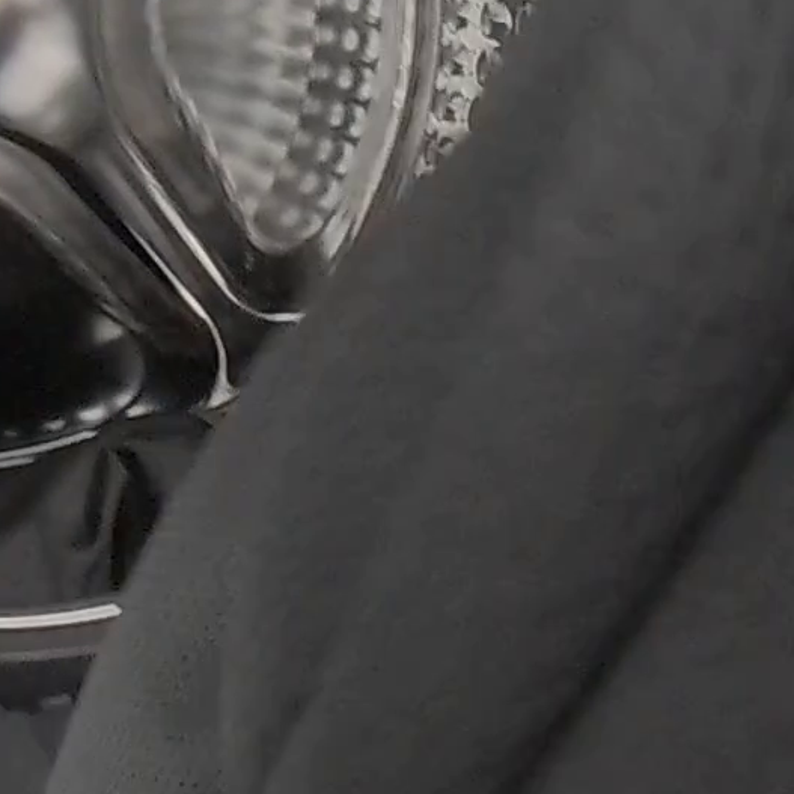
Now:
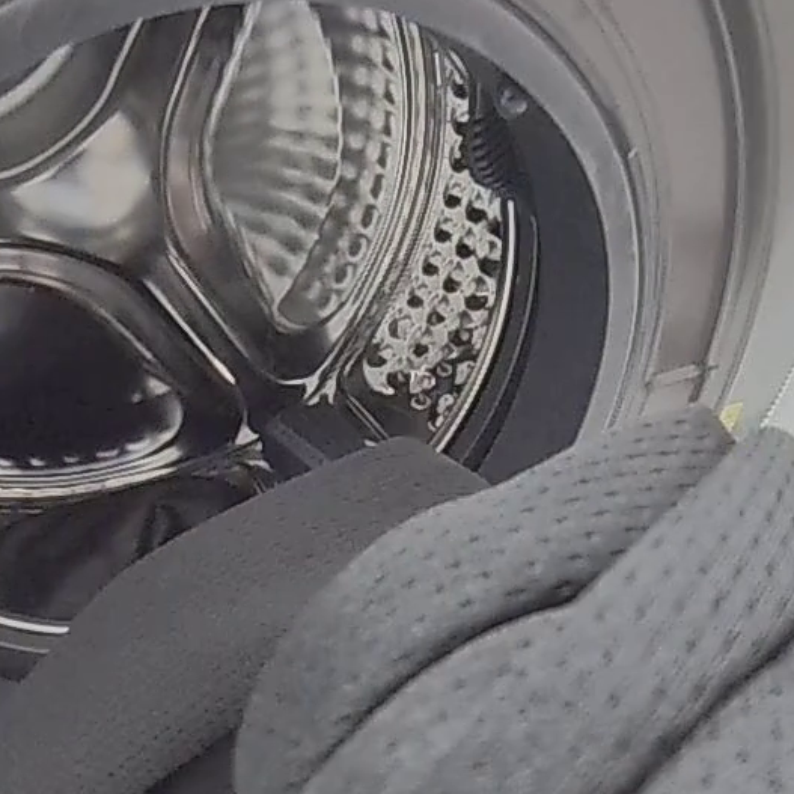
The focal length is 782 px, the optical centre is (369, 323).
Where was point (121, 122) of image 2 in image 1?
out of view
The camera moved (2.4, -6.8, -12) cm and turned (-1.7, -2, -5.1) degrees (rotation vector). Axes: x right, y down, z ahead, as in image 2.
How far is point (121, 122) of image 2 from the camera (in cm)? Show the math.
In image 1: out of view, so can't triangulate
Depth by eye ~ 43.6 cm
